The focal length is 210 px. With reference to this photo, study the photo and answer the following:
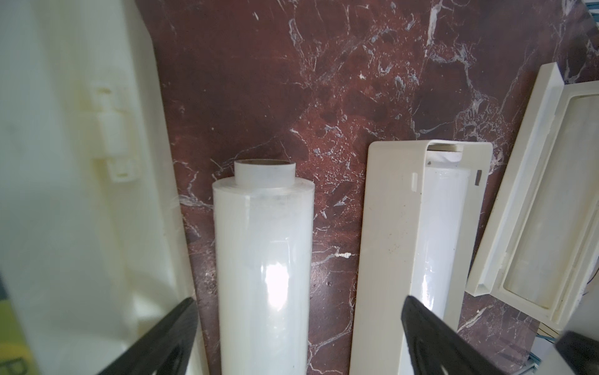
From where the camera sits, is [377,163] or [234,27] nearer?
[234,27]

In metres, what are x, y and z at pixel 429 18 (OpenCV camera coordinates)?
(0.134, -0.161, 0.214)

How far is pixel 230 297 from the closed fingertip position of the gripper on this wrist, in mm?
54

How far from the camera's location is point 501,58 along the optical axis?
0.28 m

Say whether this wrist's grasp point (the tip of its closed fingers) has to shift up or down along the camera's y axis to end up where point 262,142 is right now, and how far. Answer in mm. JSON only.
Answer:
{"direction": "up", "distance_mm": 84}

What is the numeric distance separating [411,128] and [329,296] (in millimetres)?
195

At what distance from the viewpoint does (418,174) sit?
0.533ft

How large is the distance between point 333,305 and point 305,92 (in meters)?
0.21

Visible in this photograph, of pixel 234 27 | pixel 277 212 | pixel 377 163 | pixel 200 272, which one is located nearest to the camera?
pixel 277 212

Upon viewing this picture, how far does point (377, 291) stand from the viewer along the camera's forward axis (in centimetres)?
20.9

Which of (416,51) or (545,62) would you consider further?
(545,62)

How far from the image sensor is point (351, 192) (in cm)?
21.5

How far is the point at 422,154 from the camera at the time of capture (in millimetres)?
158

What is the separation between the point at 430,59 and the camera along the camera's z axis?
224 mm

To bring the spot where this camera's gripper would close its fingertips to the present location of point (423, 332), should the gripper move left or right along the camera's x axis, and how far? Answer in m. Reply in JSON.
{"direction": "right", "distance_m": 0.047}

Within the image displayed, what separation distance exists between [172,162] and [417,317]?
162mm

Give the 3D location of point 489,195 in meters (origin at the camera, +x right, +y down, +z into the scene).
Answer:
(0.301, 0.013, 0.329)

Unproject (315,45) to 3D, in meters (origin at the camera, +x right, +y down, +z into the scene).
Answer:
(0.014, -0.108, 0.172)

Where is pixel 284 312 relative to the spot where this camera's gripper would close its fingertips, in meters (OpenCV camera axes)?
(-0.009, 0.024, 0.037)

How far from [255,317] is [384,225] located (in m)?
0.13

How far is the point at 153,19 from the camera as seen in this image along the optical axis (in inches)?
5.03

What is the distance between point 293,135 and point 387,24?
134 millimetres

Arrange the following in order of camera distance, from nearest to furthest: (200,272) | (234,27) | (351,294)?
(234,27) < (200,272) < (351,294)

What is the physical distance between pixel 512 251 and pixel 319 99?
42.7cm

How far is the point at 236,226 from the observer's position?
117 millimetres

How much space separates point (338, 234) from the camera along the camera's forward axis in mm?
219
